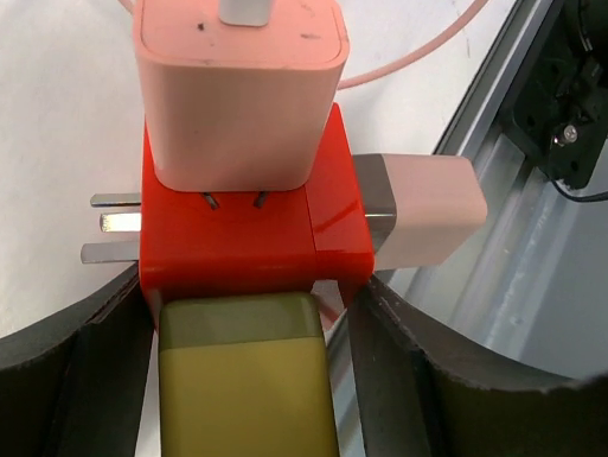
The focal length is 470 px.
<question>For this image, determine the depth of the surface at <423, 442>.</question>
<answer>7.5 centimeters</answer>
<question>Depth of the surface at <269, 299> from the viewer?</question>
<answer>12.0 centimeters</answer>
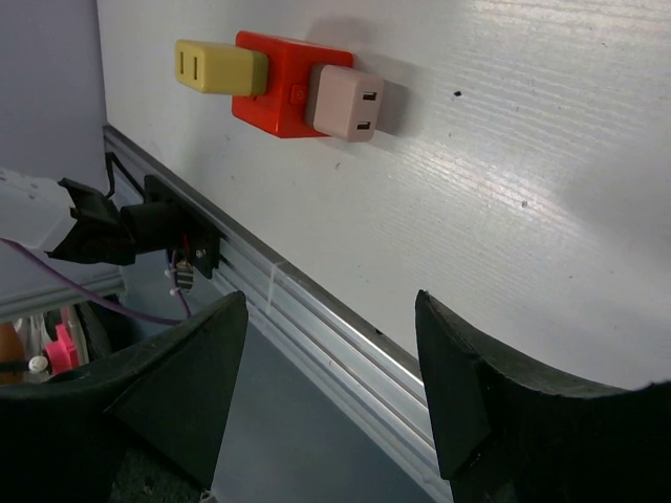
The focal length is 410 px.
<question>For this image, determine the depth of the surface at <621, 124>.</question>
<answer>18.2 centimeters</answer>
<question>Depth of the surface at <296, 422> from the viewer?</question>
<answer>44.6 centimeters</answer>
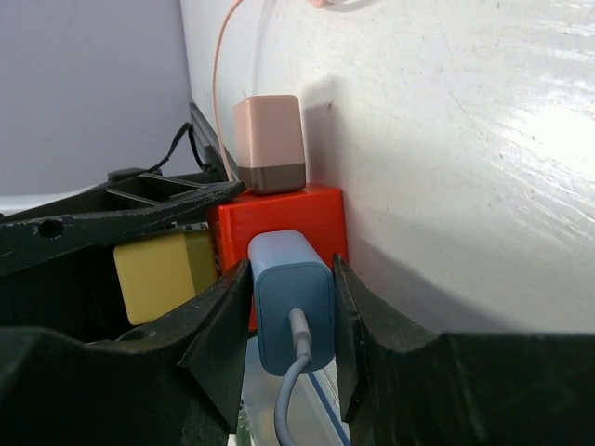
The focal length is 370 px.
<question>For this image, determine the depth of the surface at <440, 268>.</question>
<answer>11.8 centimeters</answer>
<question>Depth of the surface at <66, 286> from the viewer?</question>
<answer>17.5 centimeters</answer>
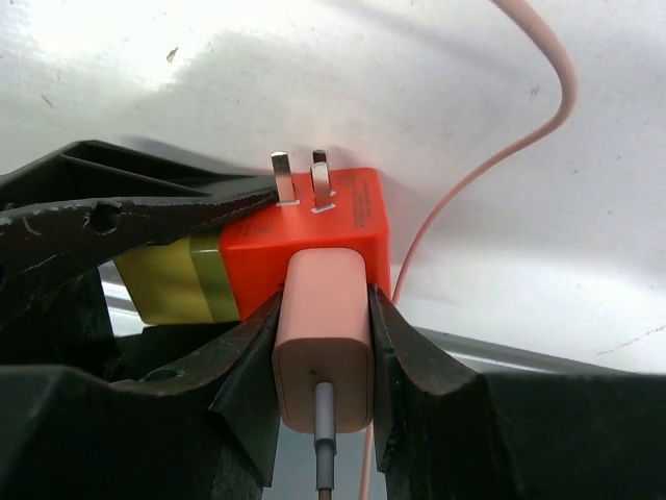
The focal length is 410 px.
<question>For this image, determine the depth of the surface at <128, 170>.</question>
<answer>14.6 centimeters</answer>
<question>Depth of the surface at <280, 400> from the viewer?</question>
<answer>11.9 centimeters</answer>
